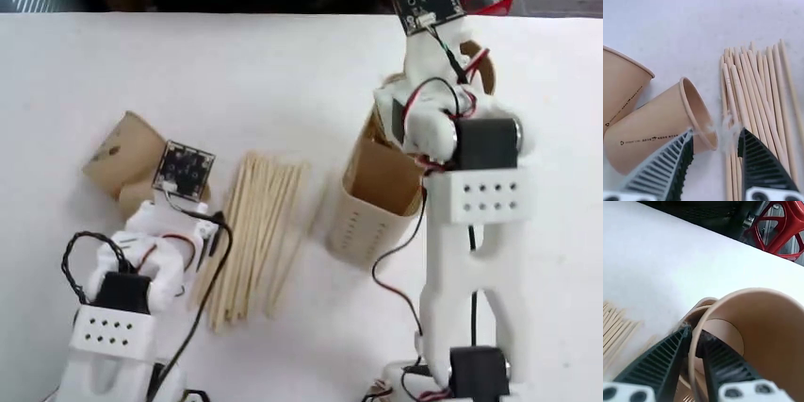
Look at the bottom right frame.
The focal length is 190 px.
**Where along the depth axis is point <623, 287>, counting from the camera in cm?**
33.1

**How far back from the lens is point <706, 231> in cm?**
39.6

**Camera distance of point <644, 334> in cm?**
31.6

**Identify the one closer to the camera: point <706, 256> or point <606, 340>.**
point <606, 340>

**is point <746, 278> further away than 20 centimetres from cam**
Yep.

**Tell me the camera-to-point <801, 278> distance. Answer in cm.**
40.8

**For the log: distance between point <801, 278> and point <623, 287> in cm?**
35.5

